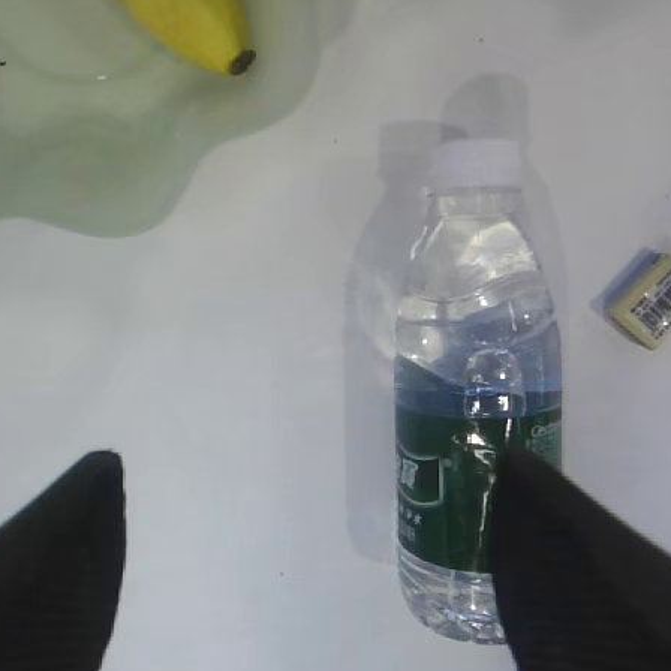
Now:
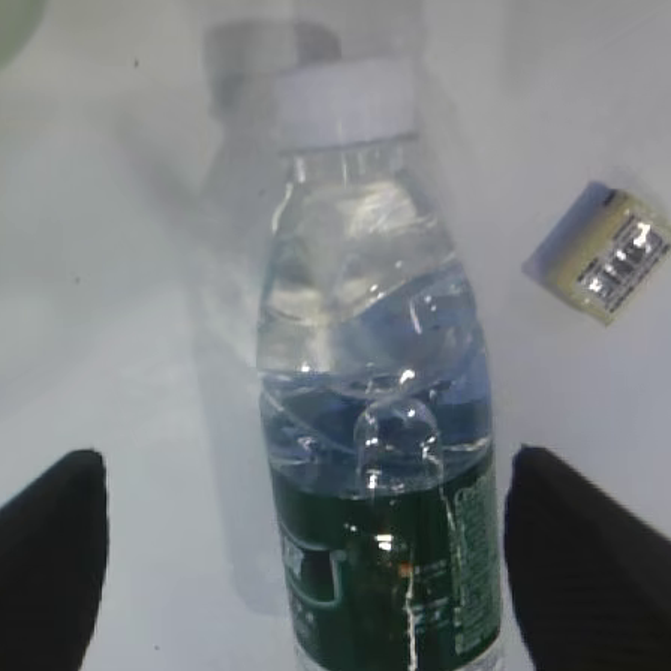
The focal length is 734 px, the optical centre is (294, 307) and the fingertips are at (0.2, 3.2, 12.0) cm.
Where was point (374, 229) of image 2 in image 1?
[488, 244]
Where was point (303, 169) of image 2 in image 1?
[443, 203]
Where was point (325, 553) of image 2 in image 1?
[435, 461]
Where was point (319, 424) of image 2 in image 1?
[438, 364]
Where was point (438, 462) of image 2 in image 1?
[522, 396]
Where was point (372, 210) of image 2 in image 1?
[487, 233]
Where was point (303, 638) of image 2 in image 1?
[408, 541]
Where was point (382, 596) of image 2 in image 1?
[473, 499]
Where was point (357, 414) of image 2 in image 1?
[466, 357]
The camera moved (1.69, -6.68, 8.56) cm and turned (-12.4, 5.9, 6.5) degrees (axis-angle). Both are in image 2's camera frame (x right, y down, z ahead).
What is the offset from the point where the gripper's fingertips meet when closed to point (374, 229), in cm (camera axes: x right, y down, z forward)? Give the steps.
In image 1: (488, 244)
Lens distortion: small
Without the rotation = (488, 244) rotated by (12.4, -5.9, -6.5) degrees = (398, 63)
Disparity in y = 63 − 229 = -166 px
Pixels from centre = 63 − 307 = -244 px
Depth = (focal length × move down − pixels from centre × move ahead) / disparity = (734 × (-6.68) − (-244) × 8.56) / (-166) = (-4903.12 − (-2088.64)) / (-166) = -2814.48 / (-166) = 17.0 cm
Right of the camera = (x − centre x) × depth / focal length = (374 − 294) × 17.0 / 734 = 1.9 cm
Down from the camera = (y − centre y) × depth / focal length = (229 − 307) × 17.0 / 734 = -1.8 cm
Offset = (right, down, depth) − fingertips = (1.9, -1.8, 17.0) − (0.2, 3.2, 12.0) = (1.7, -5.0, 5.0) cm
Between the fingers? no
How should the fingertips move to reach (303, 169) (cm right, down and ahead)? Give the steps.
In image 1: (443, 203)
Lens distortion: small
Without the rotation = (443, 203) rotated by (12.4, -5.9, -6.5) degrees = (349, 23)
Disparity in y = 23 − 169 = -146 px
Pixels from centre = 23 − 307 = -284 px
Depth = (focal length × move down − pixels from centre × move ahead) / disparity = (734 × (-6.68) − (-284) × 8.56) / (-146) = (-4903.12 − (-2431.04)) / (-146) = -2472.08 / (-146) = 16.9 cm
Right of the camera = (x − centre x) × depth / focal length = (303 − 294) × 16.9 / 734 = 0.2 cm
Down from the camera = (y − centre y) × depth / focal length = (169 − 307) × 16.9 / 734 = -3.2 cm
Offset = (right, down, depth) − fingertips = (0.2, -3.2, 16.9) − (0.2, 3.2, 12.0) = (0.0, -6.4, 4.9) cm
Between the fingers? no
